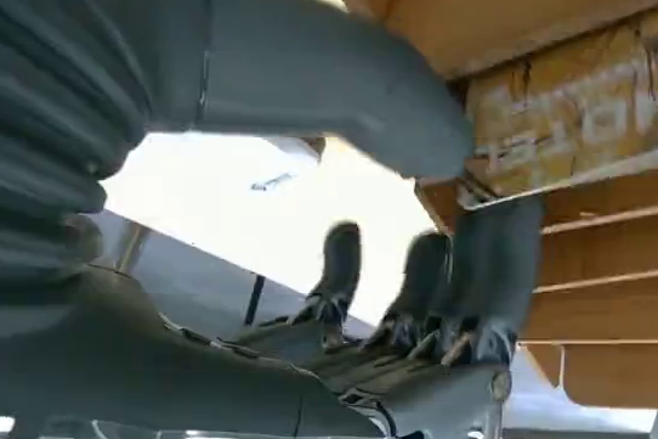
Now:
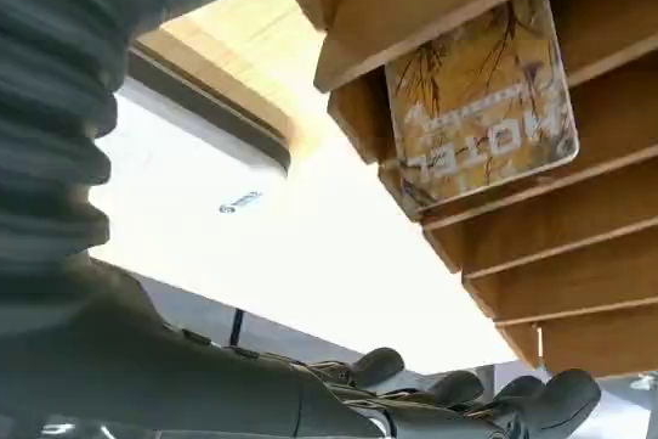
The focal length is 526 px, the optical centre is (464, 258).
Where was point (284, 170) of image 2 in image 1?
[318, 155]
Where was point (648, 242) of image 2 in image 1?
out of view
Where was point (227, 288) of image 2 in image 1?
[254, 258]
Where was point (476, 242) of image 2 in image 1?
hidden
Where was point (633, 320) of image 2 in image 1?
out of view
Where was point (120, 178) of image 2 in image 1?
[160, 152]
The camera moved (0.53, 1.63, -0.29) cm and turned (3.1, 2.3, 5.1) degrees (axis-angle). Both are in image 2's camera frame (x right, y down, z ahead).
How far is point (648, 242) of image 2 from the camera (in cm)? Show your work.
Same point in image 1: out of view, so can't triangulate
Depth by eye ≈ 18.2 cm
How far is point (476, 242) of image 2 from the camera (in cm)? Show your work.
Same point in image 1: hidden, so can't triangulate
Depth by eye ≈ 19.1 cm
